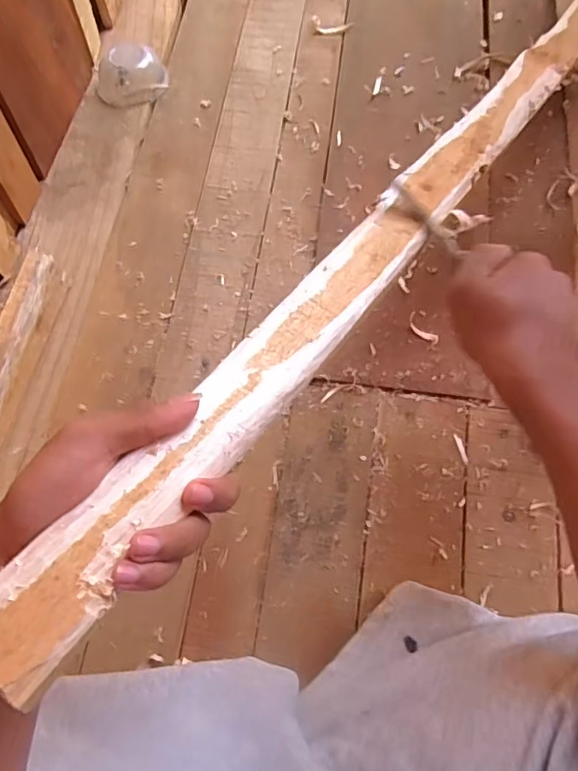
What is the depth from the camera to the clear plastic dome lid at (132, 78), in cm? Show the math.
Edges: (97, 74), (168, 74)
Actual span across the line of sight ≈ 9.9 cm
Span in pixels = 168 - 97 = 71 px
Focal length ≈ 550 px
Depth = focal length * actual span / span in pixels = 550 * 9.9 / 71 = 76.7 cm
